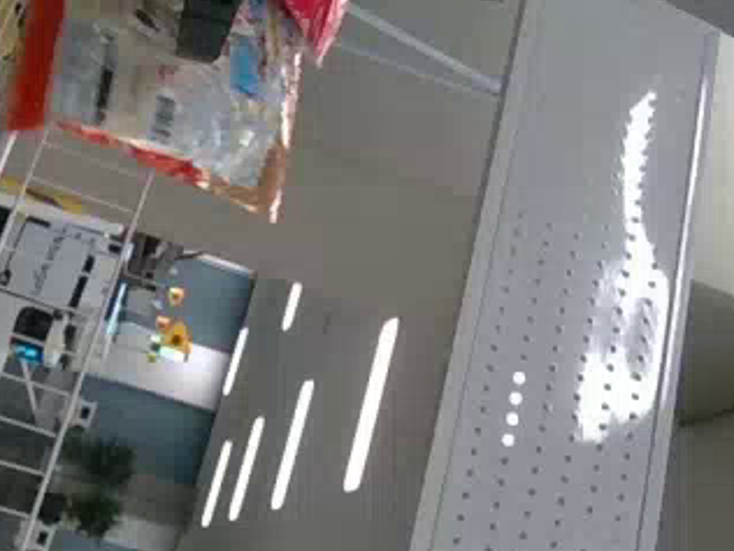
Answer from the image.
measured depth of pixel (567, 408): 0.692m
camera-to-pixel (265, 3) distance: 0.661m
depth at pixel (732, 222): 2.076m
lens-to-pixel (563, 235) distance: 0.734m
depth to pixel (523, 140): 0.746m
